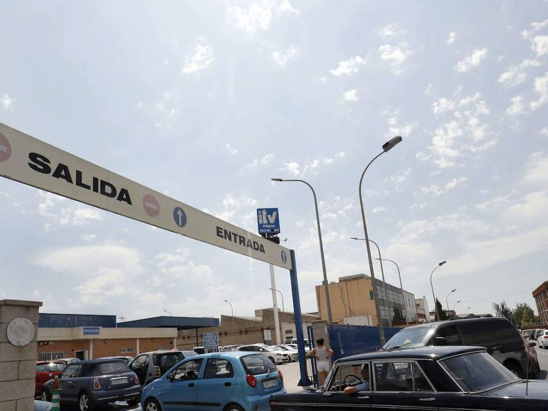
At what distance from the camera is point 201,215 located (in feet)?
36.3

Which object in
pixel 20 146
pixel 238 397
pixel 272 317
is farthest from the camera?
pixel 272 317

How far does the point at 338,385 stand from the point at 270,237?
12036 mm

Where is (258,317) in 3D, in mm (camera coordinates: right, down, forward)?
(-2246, 16724, 63126)

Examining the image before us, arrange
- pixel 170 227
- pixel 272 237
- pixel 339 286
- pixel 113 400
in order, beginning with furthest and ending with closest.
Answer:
1. pixel 339 286
2. pixel 272 237
3. pixel 113 400
4. pixel 170 227

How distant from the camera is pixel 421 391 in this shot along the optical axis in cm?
525

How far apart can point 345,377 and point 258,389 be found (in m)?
2.81

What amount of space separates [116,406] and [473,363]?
11.1 m

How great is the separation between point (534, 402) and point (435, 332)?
6.95m

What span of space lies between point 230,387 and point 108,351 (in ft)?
111

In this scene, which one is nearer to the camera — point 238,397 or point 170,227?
point 238,397

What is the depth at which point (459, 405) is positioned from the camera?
482cm

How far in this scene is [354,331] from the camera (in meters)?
15.2

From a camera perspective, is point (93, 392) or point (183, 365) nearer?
point (183, 365)

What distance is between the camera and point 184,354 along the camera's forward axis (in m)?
16.4

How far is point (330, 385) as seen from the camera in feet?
20.7

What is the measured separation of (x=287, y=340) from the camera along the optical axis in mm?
43226

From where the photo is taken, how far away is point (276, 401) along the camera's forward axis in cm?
681

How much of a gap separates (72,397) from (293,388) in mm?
6583

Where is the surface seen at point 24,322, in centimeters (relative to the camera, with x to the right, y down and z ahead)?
(-323, 152, 543)

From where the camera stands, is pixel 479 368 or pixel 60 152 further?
pixel 60 152

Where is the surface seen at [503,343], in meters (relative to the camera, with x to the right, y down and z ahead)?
(6.38, 3.84, 11.88)

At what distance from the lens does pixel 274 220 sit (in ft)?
63.1
